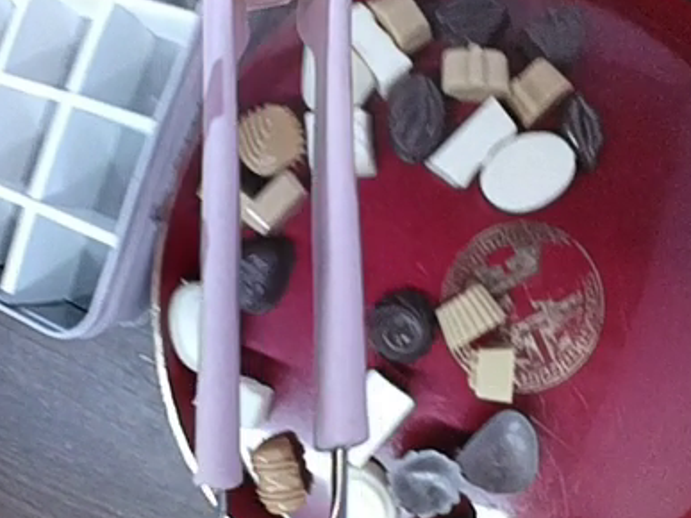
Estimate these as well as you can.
Cropping away the half of the image with the part of the red plate at (672,284), which half would be kept, left or right?
Left.
For someone behind the camera facing the same way, is the white divided box at (20,120) on their right-hand side?
No.
